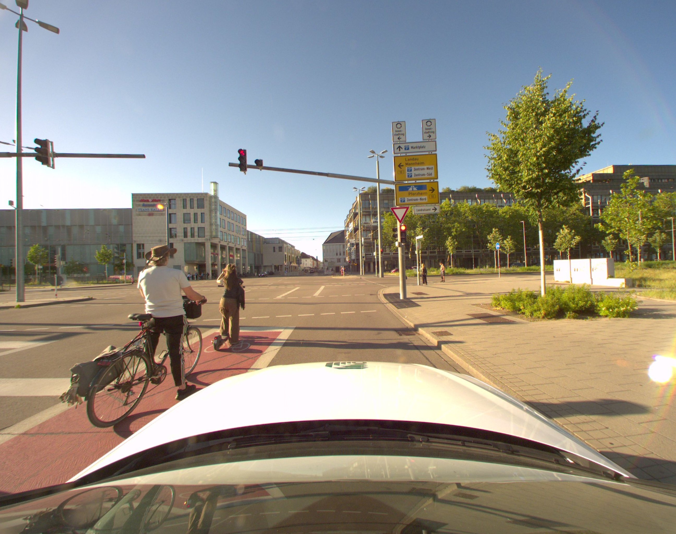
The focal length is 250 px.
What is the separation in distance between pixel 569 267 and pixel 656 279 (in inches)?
137

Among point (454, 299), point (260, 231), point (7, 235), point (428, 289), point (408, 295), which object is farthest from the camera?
point (7, 235)

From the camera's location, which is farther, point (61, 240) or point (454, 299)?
point (61, 240)

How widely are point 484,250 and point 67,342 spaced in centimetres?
7100

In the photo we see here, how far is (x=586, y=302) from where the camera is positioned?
20.6ft

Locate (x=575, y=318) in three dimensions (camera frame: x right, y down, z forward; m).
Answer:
(5.43, 1.22, 5.90)

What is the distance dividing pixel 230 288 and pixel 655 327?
8.33 metres

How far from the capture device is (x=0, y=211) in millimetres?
58098

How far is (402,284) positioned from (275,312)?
44.5 ft

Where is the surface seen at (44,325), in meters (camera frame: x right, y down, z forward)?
(-8.27, 1.65, 7.03)

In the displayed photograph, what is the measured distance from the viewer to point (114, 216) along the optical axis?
60219 mm

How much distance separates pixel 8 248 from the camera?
58098 mm

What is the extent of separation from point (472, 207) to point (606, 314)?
5780 centimetres

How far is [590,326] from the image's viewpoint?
522 centimetres

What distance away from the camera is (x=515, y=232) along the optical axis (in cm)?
5756

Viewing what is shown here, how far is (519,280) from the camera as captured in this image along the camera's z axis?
17.5 meters

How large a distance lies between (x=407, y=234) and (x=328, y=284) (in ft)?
151

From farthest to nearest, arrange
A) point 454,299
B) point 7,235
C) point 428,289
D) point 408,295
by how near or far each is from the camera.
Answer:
point 7,235 > point 428,289 > point 408,295 > point 454,299

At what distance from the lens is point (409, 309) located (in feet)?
27.8

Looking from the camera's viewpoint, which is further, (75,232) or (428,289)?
(75,232)

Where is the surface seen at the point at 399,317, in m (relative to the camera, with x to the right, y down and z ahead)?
(1.66, 1.51, 7.40)

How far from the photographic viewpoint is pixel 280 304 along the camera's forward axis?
10485mm

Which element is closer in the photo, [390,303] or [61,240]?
[390,303]
